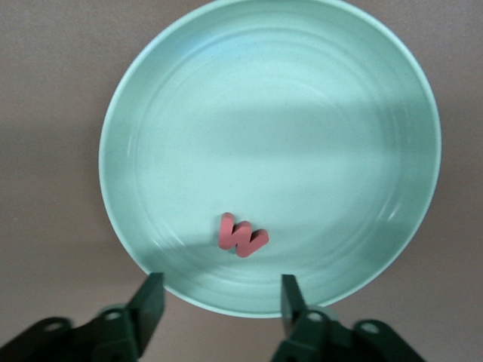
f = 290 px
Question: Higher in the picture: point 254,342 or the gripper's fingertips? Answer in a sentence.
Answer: In the picture, the gripper's fingertips appear higher than point 254,342.

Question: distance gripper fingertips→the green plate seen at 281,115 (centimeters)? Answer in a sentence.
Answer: Distance from the claw tips to the green plate seen at 281,115 is estimated at 10.8 centimeters.

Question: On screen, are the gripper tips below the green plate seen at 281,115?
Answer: Yes.

